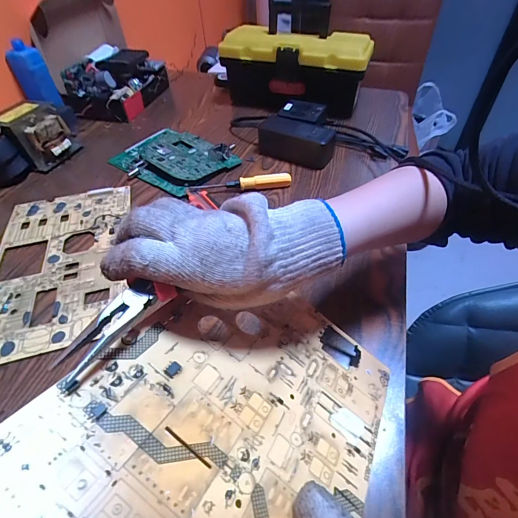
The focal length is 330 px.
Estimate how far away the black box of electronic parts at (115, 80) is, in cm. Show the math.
Edges: (63, 85), (169, 85)
Real span ~ 22.5 cm
Span in pixels = 169 - 63 = 106 px
Depth = focal length * real span / span in pixels = 330 * 22.5 / 106 = 70.0 cm
